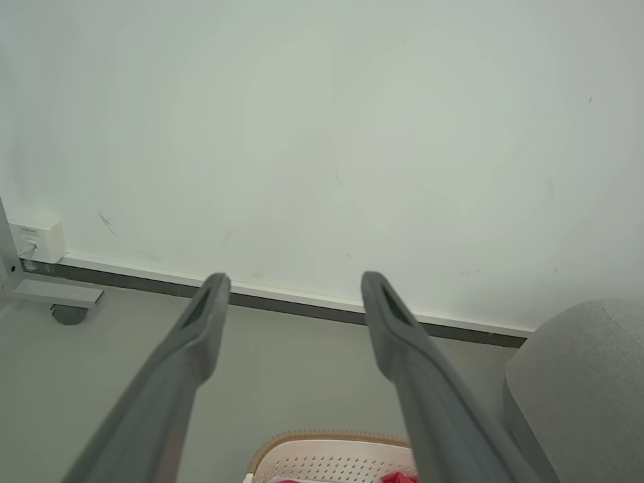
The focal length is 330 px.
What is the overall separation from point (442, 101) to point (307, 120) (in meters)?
0.235

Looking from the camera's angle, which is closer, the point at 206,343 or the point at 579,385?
the point at 206,343

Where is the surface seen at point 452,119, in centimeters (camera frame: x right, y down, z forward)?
(23.1, -21.7, 61.3)

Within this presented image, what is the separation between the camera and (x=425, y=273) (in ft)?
2.556

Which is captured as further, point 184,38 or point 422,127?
point 422,127

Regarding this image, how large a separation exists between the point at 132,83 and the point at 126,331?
19.17 inches

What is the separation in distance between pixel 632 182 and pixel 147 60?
37.27 inches

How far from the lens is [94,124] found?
0.567 m

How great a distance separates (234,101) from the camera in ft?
1.870

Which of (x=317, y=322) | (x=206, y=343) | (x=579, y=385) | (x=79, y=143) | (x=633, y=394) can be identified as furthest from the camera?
(x=317, y=322)

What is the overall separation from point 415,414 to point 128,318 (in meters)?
0.765

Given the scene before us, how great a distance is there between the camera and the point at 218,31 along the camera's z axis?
0.517m

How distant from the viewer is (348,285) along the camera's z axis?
0.786m

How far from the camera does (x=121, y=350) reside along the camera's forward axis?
60.6cm

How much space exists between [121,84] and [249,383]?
0.600m

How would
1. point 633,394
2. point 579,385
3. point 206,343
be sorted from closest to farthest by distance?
point 206,343 < point 633,394 < point 579,385

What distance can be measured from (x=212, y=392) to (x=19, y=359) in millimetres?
366

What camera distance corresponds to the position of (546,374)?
566 mm

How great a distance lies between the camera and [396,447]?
1.473 ft

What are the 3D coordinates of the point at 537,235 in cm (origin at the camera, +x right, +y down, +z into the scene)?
(46.4, -1.2, 74.5)

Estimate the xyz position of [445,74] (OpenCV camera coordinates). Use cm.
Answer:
(20.6, -27.9, 57.5)

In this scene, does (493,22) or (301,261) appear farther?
(301,261)

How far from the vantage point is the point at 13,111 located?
54.3cm
